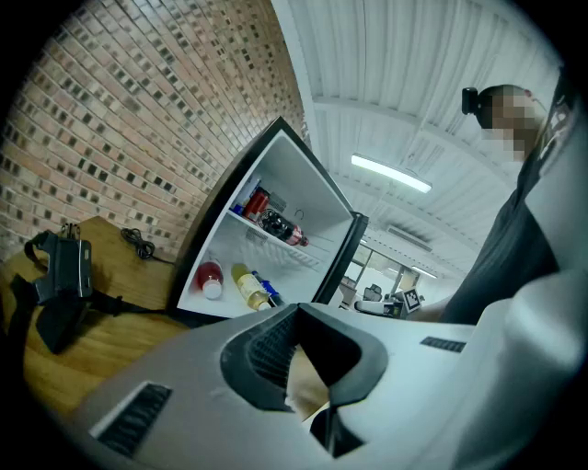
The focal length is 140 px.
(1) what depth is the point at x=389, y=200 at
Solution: Approximately 102.2 in.
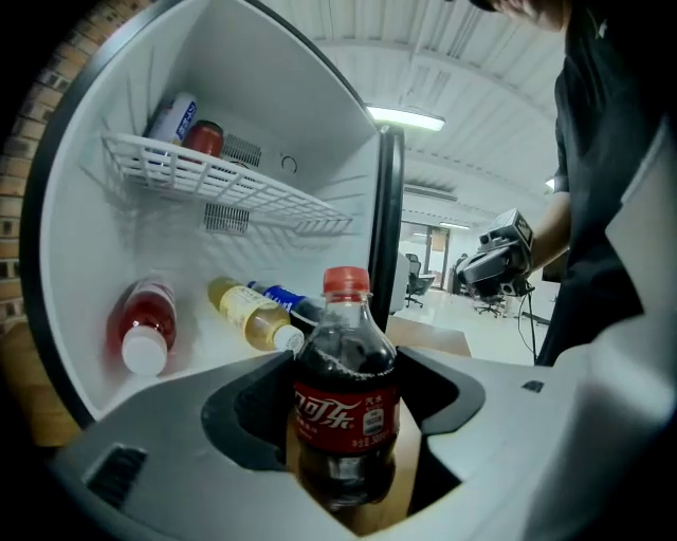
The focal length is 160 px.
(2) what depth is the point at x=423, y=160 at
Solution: Approximately 97.7 in.
